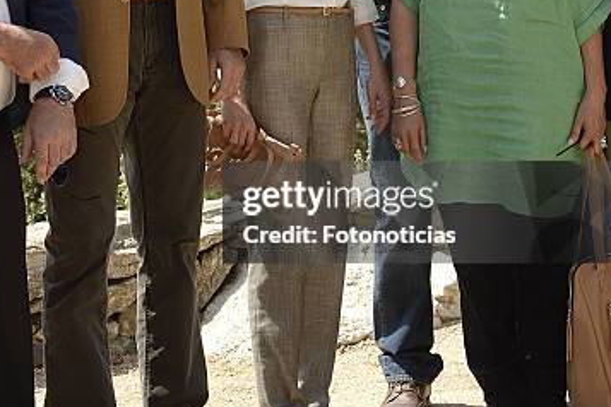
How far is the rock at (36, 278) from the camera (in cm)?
628.9
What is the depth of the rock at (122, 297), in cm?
647.3
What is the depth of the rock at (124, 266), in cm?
649.2
